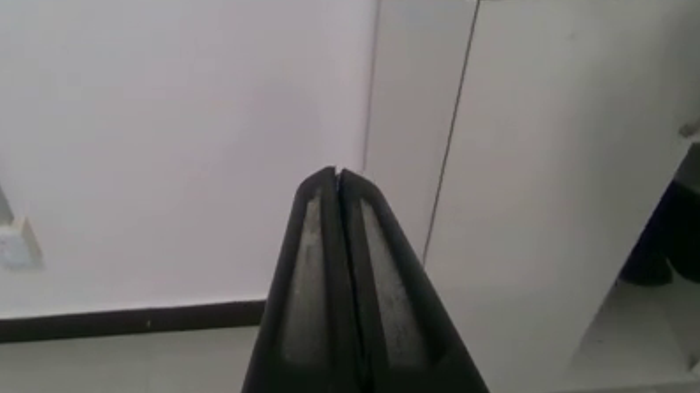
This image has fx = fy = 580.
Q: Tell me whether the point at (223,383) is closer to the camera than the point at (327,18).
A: No
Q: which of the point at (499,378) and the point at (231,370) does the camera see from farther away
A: point at (231,370)
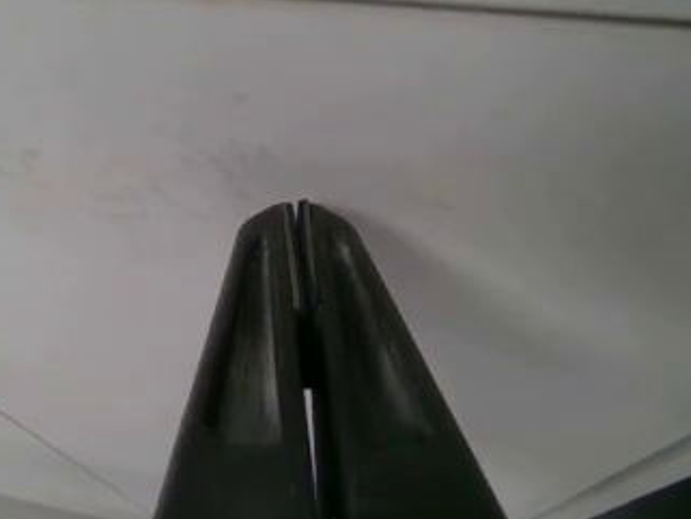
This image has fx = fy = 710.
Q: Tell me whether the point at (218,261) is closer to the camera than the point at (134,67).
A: No
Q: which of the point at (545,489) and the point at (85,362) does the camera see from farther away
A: point at (545,489)
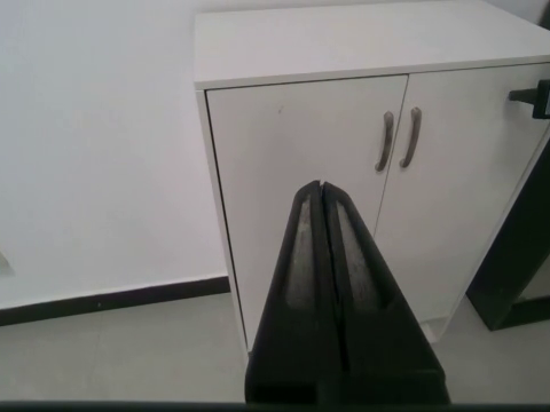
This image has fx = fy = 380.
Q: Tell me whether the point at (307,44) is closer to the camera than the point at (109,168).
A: Yes
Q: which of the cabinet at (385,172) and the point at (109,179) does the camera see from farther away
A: point at (109,179)
